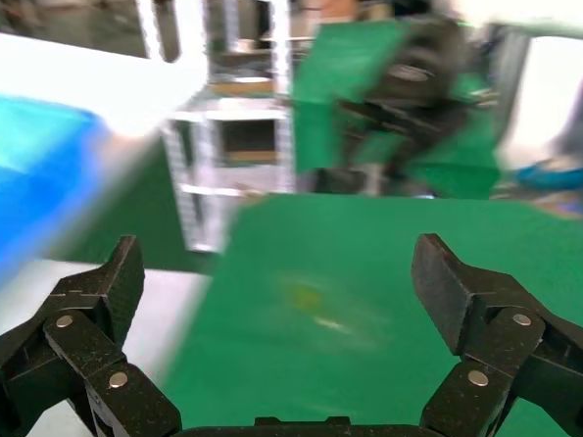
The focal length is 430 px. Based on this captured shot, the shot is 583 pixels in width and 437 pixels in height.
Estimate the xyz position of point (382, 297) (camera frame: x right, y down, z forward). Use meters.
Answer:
(0.130, 0.115, 0.636)

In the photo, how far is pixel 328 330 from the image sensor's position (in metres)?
0.585

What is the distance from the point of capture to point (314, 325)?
1.948ft

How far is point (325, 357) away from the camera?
54.9 cm

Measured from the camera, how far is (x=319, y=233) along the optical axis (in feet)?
2.504

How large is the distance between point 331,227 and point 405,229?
0.414 ft

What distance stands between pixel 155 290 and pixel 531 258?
2.176 feet

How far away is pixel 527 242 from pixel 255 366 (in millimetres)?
491

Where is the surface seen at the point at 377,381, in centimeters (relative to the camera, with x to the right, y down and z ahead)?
(10.2, 19.5, 52.1)

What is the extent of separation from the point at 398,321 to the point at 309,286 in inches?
5.41

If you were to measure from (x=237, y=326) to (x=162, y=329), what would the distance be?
0.234 metres

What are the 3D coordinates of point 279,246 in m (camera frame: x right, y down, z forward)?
(-0.022, 0.048, 0.739)

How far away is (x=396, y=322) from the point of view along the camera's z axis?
595mm

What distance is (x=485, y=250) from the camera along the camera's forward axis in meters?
0.716

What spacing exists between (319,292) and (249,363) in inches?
6.27

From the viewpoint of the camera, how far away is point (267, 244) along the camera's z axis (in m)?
0.743

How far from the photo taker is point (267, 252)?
72.6 centimetres

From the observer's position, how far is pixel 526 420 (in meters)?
0.482
